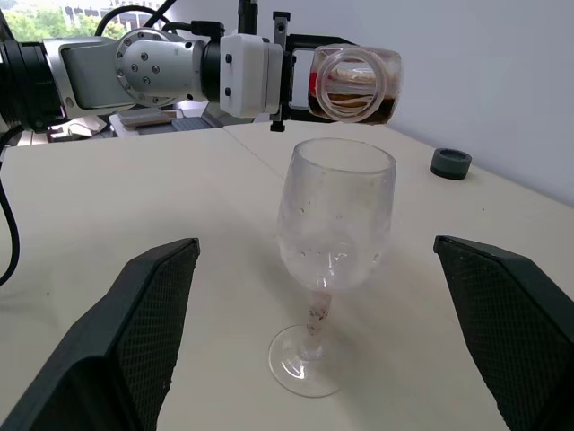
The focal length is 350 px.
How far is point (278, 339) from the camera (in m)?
0.296
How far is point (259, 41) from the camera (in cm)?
20.8
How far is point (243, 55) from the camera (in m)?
0.205
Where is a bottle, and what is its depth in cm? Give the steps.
Pixel: (353, 80)
Endpoints: (310, 78), (400, 89)
Span in pixels = √((400 - 310)² + (89 - 78)²) = 91 px
True span ≈ 5.5 cm
Distance from the camera = focal length · true span / span in pixels = 350 · 5.5 / 91 = 21.2 cm
